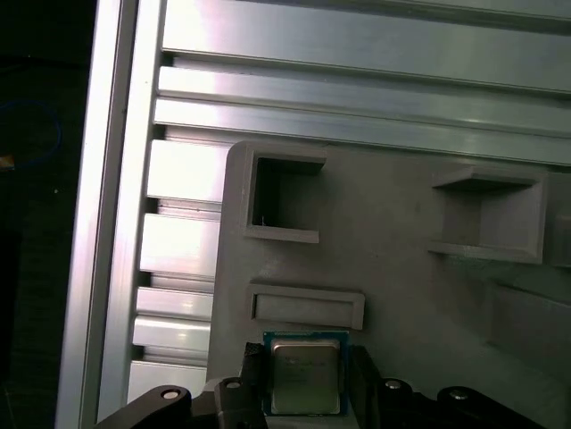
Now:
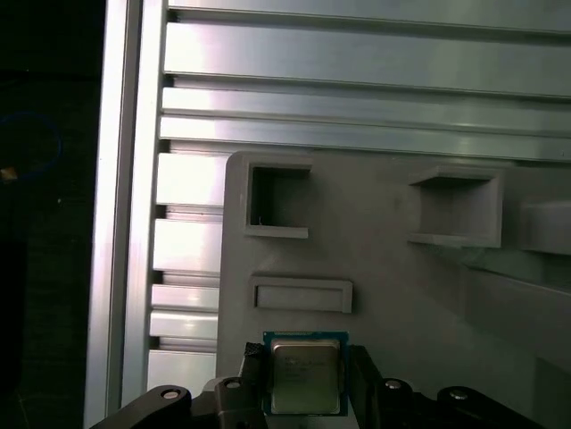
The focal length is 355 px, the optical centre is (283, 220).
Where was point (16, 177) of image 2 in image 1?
[13, 165]
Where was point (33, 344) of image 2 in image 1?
[22, 337]
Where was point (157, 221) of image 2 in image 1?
[147, 215]
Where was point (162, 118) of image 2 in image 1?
[158, 100]
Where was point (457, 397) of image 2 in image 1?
on the gripper
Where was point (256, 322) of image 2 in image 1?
[253, 334]
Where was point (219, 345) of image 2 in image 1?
[210, 358]
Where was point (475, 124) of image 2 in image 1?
[508, 123]
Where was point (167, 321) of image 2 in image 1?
[153, 329]
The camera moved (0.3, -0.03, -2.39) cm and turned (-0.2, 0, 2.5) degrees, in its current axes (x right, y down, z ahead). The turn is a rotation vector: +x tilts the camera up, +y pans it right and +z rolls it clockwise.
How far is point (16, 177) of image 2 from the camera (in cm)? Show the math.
Same point in image 1: (13, 165)
Lens distortion: small
Corrected for the turn = (13, 165) rotated by (0.2, 0, -2.5) degrees = (11, 176)
Shift in x = 11 - 16 = -5 px, too small to triangulate
Estimated depth ≈ 107.5 cm
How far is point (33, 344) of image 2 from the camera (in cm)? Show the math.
Same point in image 1: (22, 337)
Lens distortion: small
Corrected for the turn = (22, 337) rotated by (0.2, 0, -2.5) degrees = (28, 347)
Shift in x = 28 - 33 = -5 px, too small to triangulate
Estimated depth ≈ 106.9 cm
